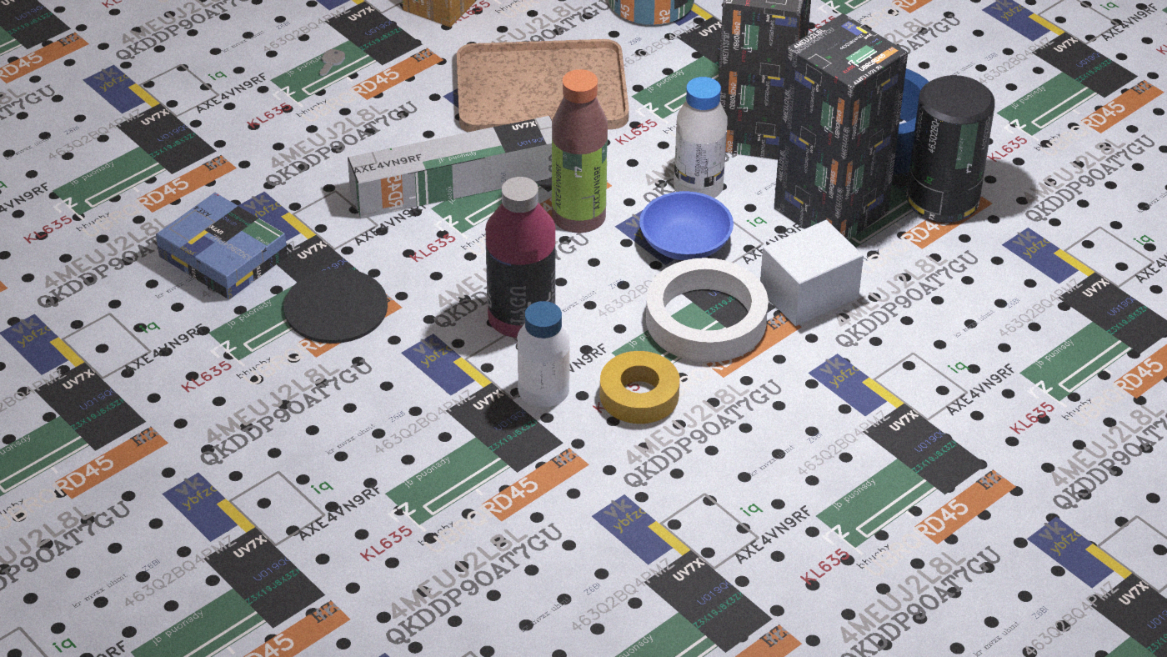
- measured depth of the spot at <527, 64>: 2.38 m
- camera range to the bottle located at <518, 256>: 2.05 m
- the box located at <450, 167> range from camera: 2.21 m
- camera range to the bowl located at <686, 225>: 2.21 m
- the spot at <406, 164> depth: 2.21 m
